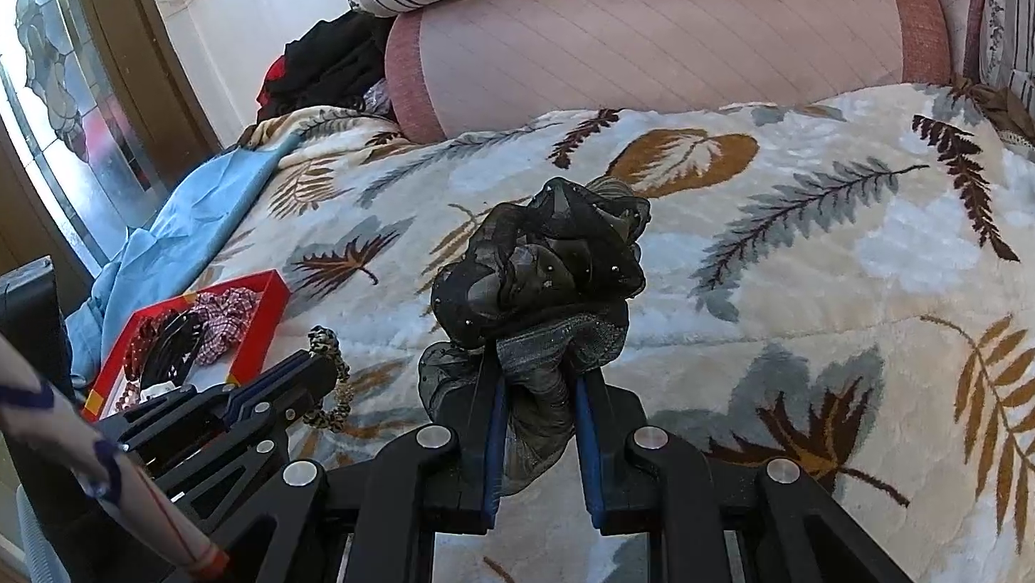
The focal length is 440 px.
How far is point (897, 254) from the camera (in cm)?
21.2
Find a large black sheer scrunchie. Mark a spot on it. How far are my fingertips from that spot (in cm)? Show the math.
Where the fingertips would meet: pixel (538, 358), depth ≈ 12.9 cm
Large black sheer scrunchie: pixel (543, 281), depth ≈ 10.7 cm
Ahead = object depth − fingertip depth = 10.7 − 12.9 = -2.2 cm
Right of the fingertips ≈ 0.1 cm
Down from the fingertips ≈ -2.6 cm
Distance = √(ahead² + right² + down²) = √((-2.2)² + 0.1² + (-2.6)²) = 3.4 cm
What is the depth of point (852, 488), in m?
0.133
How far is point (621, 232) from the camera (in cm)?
11.1
